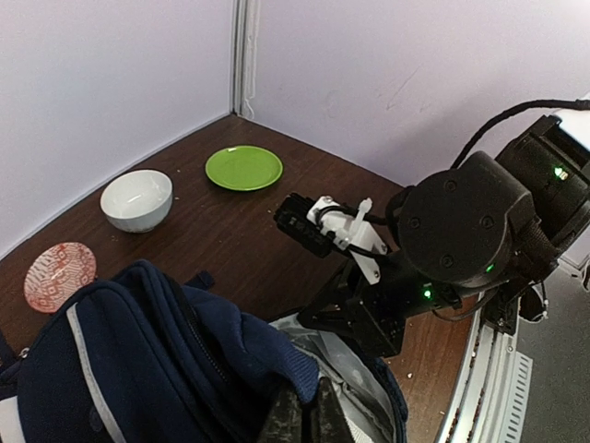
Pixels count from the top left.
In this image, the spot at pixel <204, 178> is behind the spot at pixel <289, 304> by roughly 165 millimetres.
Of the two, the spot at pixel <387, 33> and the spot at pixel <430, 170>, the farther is the spot at pixel <430, 170>.
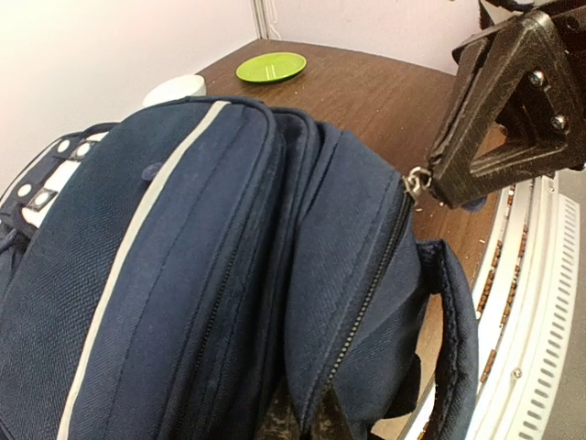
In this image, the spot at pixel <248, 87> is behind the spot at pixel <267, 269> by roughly 468 millimetres.
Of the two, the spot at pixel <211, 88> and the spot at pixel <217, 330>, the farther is the spot at pixel <211, 88>.
